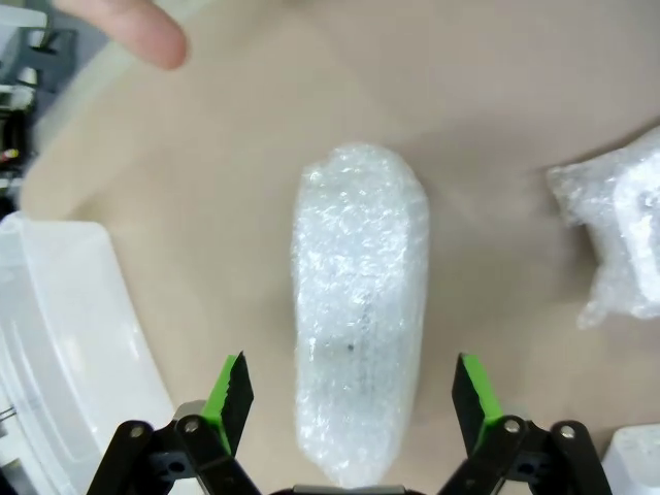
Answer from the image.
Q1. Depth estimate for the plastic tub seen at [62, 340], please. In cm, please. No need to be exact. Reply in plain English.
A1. Measured from the camera, the plastic tub seen at [62, 340] is 22 cm away.

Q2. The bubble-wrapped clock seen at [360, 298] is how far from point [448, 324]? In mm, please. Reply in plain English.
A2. The real-world distance between point [448, 324] and the bubble-wrapped clock seen at [360, 298] is approximately 91 mm.

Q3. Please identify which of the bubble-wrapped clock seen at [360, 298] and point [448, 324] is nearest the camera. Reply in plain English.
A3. Weighing the bubble-wrapped clock seen at [360, 298] against point [448, 324] for camera distance, the nearer is the bubble-wrapped clock seen at [360, 298].

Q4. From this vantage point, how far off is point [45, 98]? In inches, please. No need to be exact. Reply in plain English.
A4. From where the picture was taken, point [45, 98] is about 67 in away.

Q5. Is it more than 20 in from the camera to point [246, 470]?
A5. No.

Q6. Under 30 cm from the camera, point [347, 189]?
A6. Yes.

